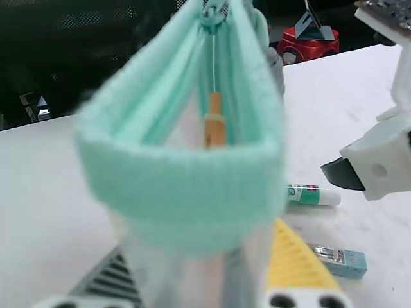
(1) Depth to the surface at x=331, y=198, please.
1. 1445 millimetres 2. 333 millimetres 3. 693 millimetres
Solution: 2
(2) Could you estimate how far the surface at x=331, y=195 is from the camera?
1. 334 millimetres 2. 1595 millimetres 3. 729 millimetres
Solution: 1
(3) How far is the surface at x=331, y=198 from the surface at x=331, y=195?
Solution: 4 millimetres
